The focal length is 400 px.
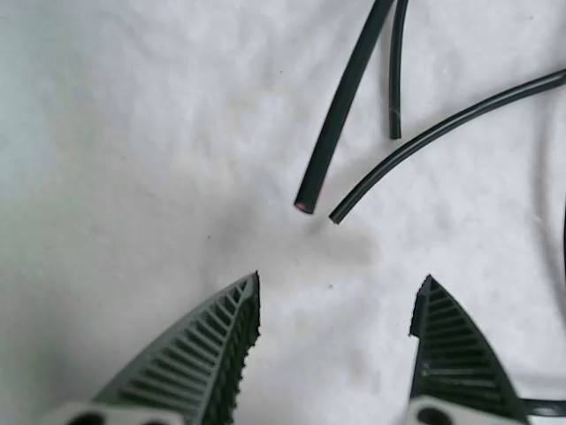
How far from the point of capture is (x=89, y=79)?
147 millimetres

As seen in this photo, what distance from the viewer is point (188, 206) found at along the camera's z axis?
0.148 metres

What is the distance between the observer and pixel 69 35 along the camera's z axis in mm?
146

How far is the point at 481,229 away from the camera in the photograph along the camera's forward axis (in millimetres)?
136

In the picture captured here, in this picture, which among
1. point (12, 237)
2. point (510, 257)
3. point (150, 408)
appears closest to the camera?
point (150, 408)

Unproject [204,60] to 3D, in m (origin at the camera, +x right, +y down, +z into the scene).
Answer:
(-0.028, -0.053, 0.141)

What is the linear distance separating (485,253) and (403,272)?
2.8cm

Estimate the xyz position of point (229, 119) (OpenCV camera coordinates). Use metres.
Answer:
(-0.019, -0.033, 0.142)

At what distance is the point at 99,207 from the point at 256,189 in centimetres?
6.1

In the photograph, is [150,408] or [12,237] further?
[12,237]

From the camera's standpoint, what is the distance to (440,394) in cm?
8.1

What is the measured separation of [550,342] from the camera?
0.450 ft

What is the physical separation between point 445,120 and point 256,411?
125 millimetres

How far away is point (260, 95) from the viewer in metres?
0.140

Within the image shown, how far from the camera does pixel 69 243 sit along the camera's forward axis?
156 mm

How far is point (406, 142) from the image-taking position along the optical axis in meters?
0.135

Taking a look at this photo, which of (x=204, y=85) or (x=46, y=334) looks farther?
(x=46, y=334)

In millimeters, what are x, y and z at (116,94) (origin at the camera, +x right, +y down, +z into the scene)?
(-61, -43, 146)

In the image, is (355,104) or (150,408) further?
(355,104)

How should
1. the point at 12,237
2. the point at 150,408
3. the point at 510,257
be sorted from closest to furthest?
the point at 150,408
the point at 510,257
the point at 12,237

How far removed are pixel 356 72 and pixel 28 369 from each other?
0.565ft

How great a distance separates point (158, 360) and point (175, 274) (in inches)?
2.71

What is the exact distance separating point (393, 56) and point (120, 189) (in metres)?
0.108
